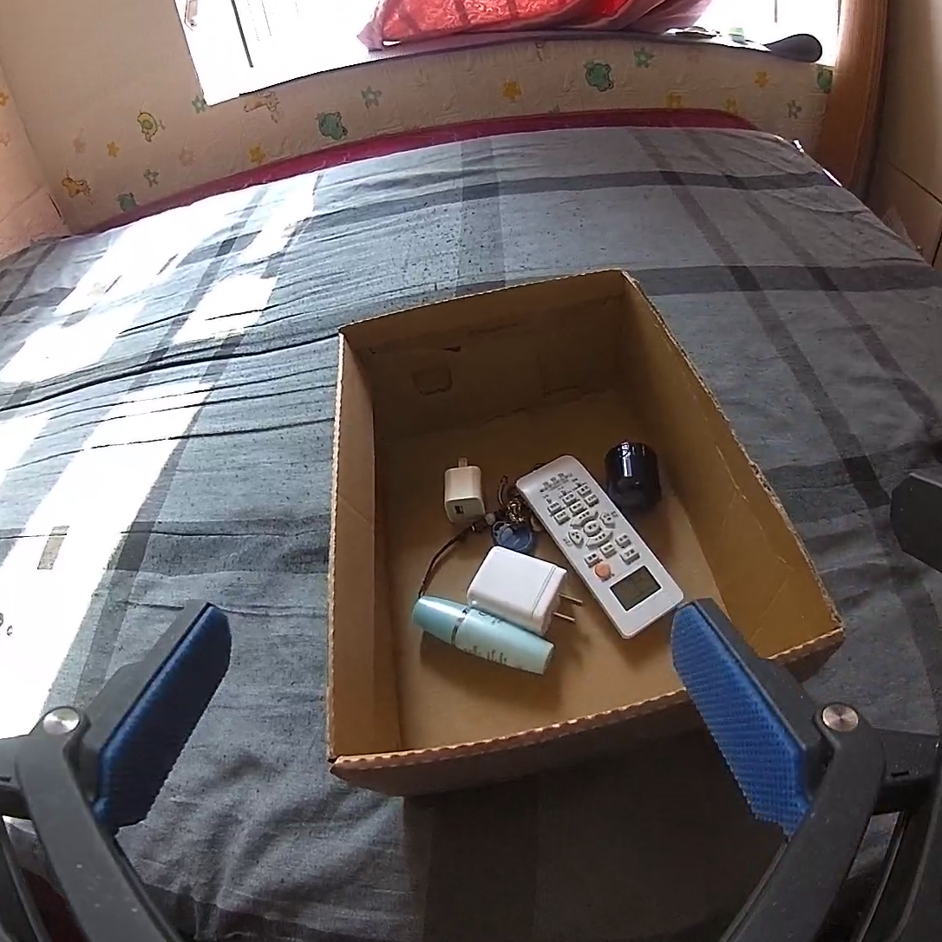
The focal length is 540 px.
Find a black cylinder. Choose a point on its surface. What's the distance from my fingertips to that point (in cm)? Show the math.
Where the fingertips would meet: at (444, 592), depth ≈ 13.1 cm
Black cylinder: at (631, 471), depth ≈ 34.0 cm
Ahead = object depth - fingertip depth = 34.0 - 13.1 = 20.9 cm
Right of the fingertips ≈ 12.3 cm
Down from the fingertips ≈ -2.3 cm
Straight-line distance = √(ahead² + right² + down²) = √(20.9² + 12.3² + (-2.3)²) = 24.4 cm
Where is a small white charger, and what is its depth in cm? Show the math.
Location: (461, 491)
Edges: (459, 463), (467, 524)
Size in pixels = √((467 - 459)² + (524 - 463)²) = 62 px
Physical size ≈ 4.2 cm
Depth = focal length × physical size / size in pixels = 540 × 4.2 / 62 = 36.6 cm
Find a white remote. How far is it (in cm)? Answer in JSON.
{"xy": [597, 543], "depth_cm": 32.3}
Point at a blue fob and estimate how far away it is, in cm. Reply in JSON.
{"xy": [513, 532], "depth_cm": 36.1}
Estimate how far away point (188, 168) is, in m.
1.248
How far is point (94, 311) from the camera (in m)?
0.763
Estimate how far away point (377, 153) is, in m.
1.091
